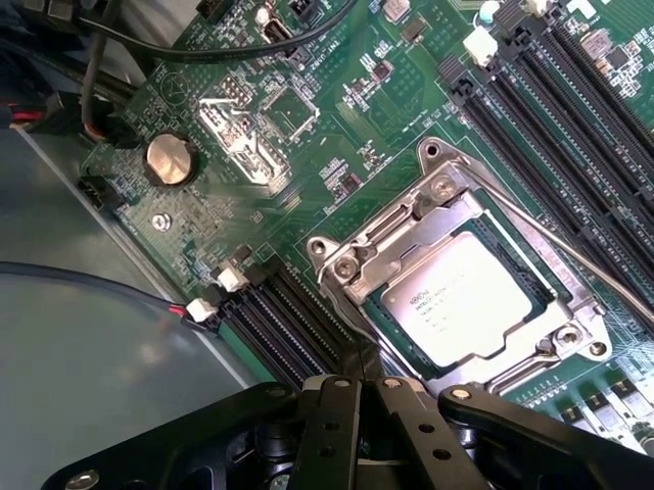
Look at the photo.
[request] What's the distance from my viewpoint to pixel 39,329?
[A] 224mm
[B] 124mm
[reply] B
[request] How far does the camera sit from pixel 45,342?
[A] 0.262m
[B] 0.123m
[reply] B
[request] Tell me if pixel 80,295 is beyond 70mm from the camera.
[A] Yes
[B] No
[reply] A
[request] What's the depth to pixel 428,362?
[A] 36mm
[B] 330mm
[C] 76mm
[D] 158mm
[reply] D
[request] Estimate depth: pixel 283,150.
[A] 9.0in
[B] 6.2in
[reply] B
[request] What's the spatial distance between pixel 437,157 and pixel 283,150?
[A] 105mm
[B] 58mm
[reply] B
